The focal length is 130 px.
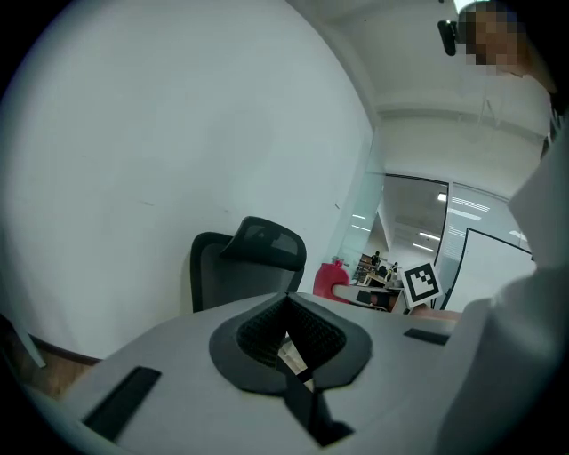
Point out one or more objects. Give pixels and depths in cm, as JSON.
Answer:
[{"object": "red cloth", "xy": [326, 277], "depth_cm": 24.8}, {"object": "chair", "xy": [237, 272], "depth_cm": 48.9}]

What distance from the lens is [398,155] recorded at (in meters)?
1.46

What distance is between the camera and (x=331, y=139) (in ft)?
2.62

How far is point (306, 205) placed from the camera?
2.599 feet

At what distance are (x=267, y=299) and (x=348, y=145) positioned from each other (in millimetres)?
1263

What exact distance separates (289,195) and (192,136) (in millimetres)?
499

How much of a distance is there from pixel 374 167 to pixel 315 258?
1328 mm

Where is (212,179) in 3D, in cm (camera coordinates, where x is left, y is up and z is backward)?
(26.7, 17.6, -43.7)

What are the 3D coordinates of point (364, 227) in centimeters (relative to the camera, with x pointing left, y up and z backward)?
(-93.2, -0.6, -146.4)

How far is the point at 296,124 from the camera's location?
60.0cm

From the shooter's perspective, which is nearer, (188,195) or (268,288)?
(188,195)

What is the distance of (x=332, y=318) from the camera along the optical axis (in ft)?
0.22

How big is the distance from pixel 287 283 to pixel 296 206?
1.345 feet

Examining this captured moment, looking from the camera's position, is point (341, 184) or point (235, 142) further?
point (341, 184)

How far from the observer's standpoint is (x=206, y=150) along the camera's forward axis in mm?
395

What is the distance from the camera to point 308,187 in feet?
2.51

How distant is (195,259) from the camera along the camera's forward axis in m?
0.39

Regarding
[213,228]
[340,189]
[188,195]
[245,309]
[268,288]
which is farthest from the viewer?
[340,189]
